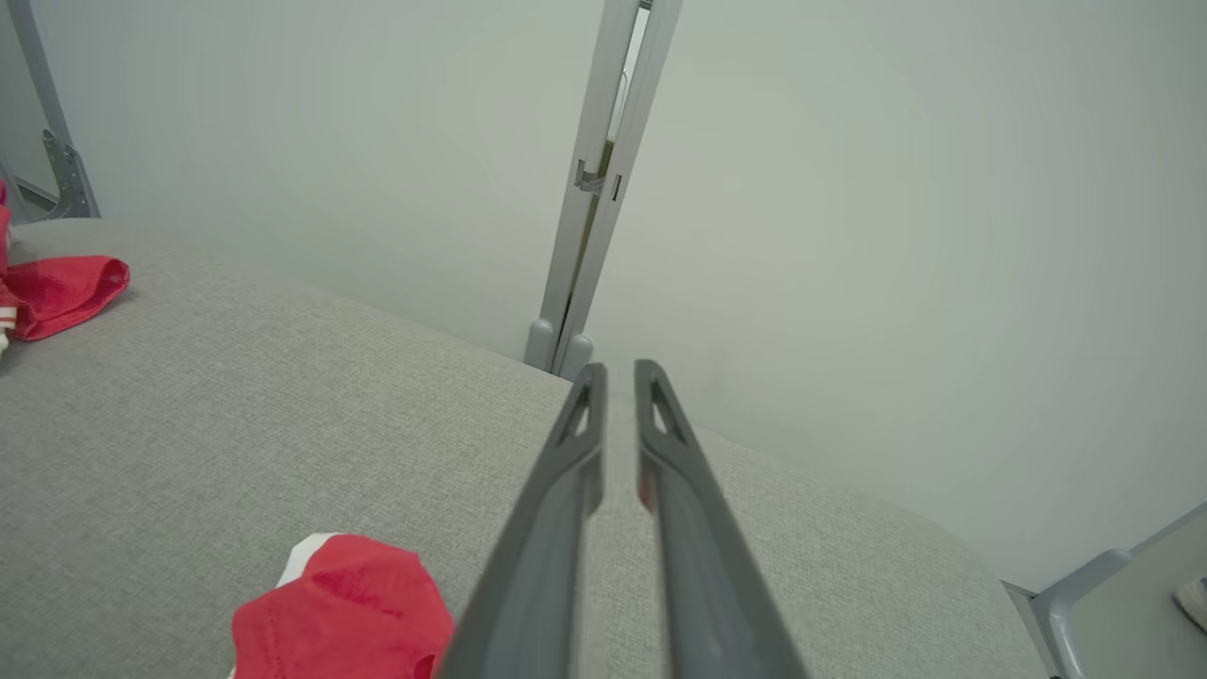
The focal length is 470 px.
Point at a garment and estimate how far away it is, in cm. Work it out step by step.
Pixel: (349, 604)
Endpoints: (242, 605), (446, 605)
Span in pixels = 446 − 242 = 204 px
Actual span ≈ 8.9 cm
Depth = focal length × actual span ÷ span in pixels = 470 × 8.9 ÷ 204 = 20.5 cm
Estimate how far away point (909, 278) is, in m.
0.589
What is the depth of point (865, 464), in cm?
74.8
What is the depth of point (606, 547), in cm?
32.8
